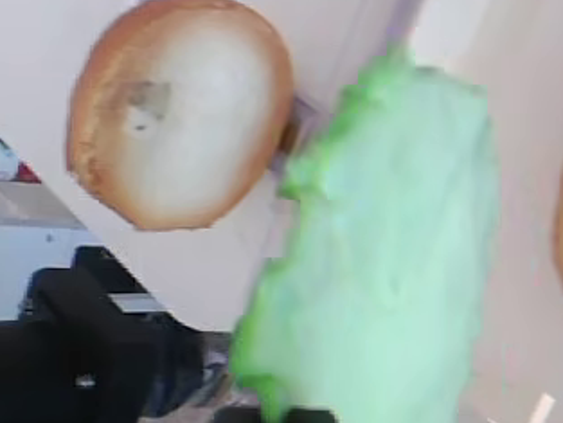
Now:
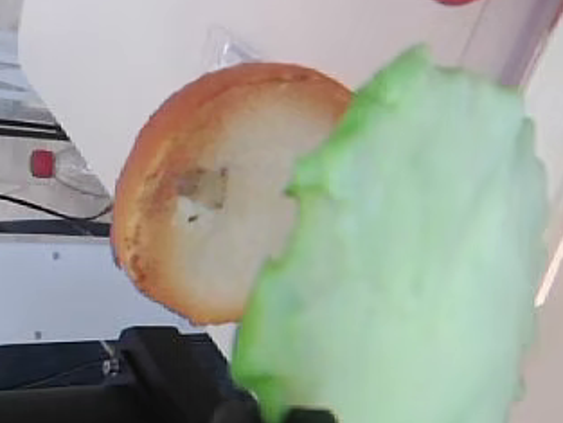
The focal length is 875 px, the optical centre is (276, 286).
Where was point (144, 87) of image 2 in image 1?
[47, 41]
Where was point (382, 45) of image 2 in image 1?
out of view
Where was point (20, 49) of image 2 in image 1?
out of view
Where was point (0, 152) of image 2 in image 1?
out of view
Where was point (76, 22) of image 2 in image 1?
out of view
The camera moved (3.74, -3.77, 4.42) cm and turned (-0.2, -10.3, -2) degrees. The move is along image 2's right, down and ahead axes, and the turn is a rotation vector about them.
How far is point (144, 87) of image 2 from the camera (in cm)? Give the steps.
In image 1: (47, 41)
Lens distortion: small
Corrected for the turn = (47, 41) rotated by (0.2, 10.3, 2) degrees = (217, 40)
Parallax in x = 217 - 144 = 73 px
Pixels from centre = 217 - 276 = -59 px
Depth = (focal length * move right - pixels from centre * move ahead) / parallax = (875 * 3.74 - (-59) * 4.42) / 73 = (3272.5 - (-260.78)) / 73 = 3533.28 / 73 = 48.4 cm
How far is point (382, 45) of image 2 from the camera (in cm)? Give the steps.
In image 1: out of view, so can't triangulate
Estimated depth: about 32.6 cm
